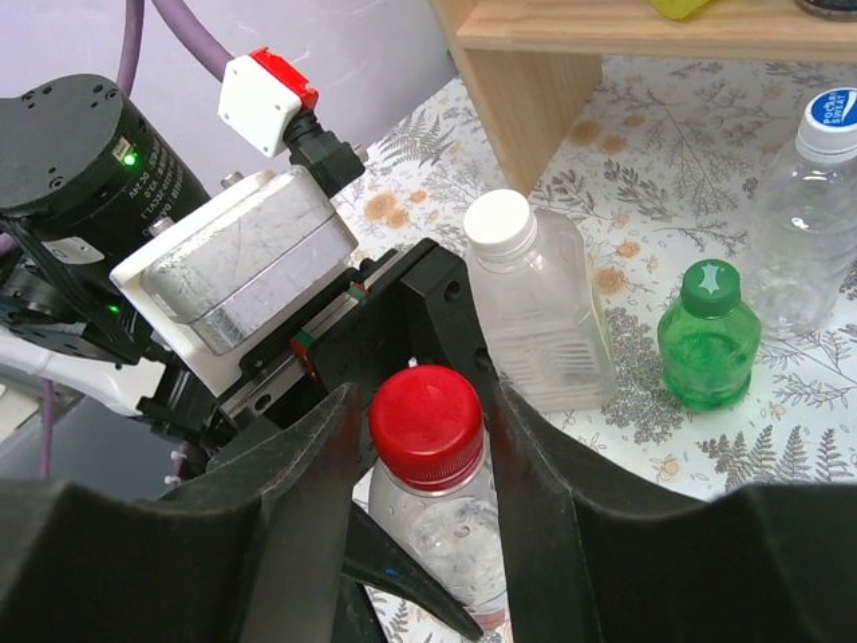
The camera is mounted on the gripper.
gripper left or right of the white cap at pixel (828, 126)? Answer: left
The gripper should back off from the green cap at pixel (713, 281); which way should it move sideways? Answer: left
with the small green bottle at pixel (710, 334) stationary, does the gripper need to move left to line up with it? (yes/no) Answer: no
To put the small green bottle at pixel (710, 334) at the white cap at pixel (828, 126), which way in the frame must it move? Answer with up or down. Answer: up
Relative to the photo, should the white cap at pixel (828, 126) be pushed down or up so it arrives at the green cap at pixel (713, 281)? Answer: down
